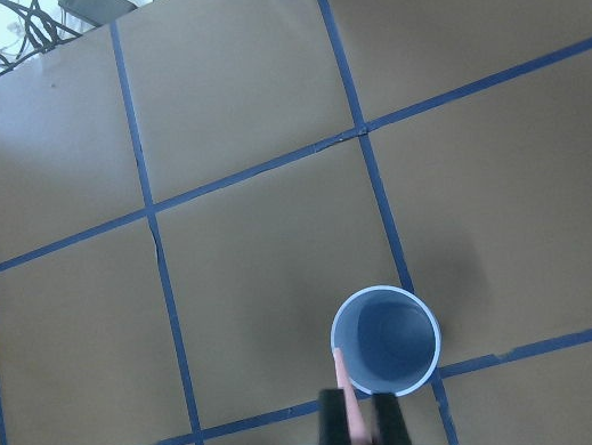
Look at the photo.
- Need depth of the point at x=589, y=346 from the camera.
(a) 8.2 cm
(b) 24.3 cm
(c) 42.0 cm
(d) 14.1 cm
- c
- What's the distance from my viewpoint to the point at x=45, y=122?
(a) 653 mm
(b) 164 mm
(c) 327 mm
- a
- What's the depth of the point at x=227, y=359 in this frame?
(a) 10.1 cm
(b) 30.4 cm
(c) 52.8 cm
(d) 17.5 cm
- c
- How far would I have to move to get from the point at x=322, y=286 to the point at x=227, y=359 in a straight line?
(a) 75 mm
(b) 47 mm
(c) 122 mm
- c
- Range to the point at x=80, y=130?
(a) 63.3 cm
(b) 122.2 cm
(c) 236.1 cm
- a
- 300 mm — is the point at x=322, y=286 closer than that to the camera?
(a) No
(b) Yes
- a
